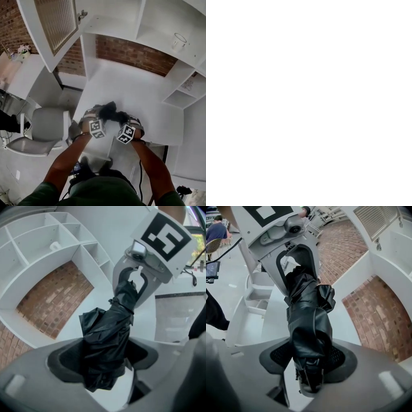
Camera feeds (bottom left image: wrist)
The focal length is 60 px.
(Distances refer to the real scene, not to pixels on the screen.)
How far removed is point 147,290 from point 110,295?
44.1 centimetres

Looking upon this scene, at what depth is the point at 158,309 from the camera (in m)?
0.917

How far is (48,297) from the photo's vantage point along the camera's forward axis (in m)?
0.443

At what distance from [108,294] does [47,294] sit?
0.570 metres

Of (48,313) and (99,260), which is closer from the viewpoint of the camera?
(48,313)

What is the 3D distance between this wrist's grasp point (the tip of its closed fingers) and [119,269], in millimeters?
154

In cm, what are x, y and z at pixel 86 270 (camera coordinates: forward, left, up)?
(55.2, 17.0, 38.9)

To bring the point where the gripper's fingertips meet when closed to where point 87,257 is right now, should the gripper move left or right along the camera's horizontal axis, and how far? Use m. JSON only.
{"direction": "left", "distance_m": 0.138}

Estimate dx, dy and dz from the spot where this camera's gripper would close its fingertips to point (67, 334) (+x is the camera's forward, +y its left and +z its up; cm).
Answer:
(37.2, 32.3, -17.6)

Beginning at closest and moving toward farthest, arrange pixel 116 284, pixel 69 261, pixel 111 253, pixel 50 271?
pixel 116 284
pixel 50 271
pixel 69 261
pixel 111 253

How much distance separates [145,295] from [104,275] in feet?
1.601

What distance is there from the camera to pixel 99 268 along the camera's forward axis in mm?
475

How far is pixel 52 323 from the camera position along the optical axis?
46.5 centimetres

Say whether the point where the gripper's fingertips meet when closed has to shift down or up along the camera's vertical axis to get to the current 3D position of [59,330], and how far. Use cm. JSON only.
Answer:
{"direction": "down", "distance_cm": 16.5}

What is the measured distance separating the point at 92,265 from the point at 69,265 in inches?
12.60

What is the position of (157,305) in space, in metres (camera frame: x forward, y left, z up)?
(0.964, -1.052, 0.064)

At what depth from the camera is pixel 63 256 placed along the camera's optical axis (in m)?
0.344

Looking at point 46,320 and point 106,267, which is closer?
point 46,320

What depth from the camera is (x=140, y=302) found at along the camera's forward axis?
0.136 metres

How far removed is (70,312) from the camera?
59.4 cm

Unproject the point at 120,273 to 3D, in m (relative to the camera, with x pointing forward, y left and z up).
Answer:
(0.136, -0.042, 0.087)

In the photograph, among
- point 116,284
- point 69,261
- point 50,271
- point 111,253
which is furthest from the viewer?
point 111,253

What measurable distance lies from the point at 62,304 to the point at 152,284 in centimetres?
66.2

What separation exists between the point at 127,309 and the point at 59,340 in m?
0.595

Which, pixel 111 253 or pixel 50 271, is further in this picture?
pixel 111 253

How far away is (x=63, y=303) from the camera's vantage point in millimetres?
539

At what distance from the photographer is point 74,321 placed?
1.752 ft
